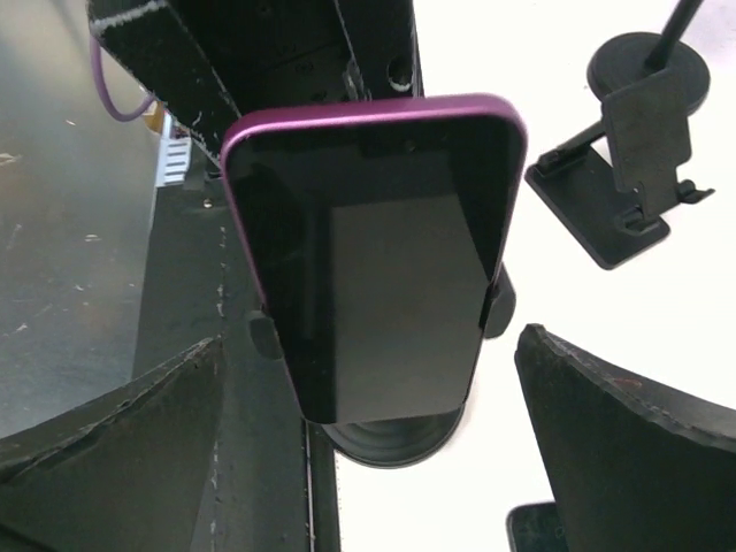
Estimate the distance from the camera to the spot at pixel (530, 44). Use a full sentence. The distance between the lens and the spot at pixel (530, 44) is 52.0 cm.
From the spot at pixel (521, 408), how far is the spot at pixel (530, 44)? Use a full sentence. The distance separating the spot at pixel (521, 408) and the spot at pixel (530, 44) is roughly 38.5 cm.
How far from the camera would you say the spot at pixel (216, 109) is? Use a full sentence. Along the camera's viewing axis, the spot at pixel (216, 109) is 14.4 cm out.
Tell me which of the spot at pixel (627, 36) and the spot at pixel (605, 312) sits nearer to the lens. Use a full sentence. The spot at pixel (627, 36) and the spot at pixel (605, 312) differ in depth, and the closer of them is the spot at pixel (605, 312).
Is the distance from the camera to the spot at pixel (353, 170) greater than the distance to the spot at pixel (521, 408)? no
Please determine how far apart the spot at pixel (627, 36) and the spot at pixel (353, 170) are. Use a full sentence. A straight line from the spot at pixel (627, 36) to the spot at pixel (353, 170) would be 52.1 cm long.
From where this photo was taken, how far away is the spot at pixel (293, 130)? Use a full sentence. The photo places the spot at pixel (293, 130) at a depth of 10.7 cm.
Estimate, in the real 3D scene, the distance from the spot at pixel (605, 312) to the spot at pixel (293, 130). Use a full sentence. A string stretched from the spot at pixel (605, 312) to the spot at pixel (293, 130) would measure 34.2 cm.
